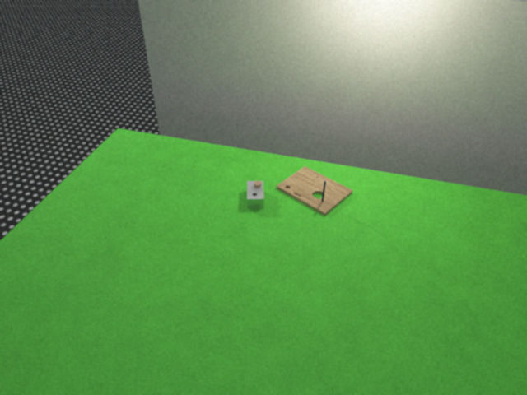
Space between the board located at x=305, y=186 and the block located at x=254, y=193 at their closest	4 cm
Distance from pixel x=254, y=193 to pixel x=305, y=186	15 cm
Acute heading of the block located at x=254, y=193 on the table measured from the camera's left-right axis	89°
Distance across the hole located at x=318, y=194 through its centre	3 cm
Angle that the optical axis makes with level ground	40°
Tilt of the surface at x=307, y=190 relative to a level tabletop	0°
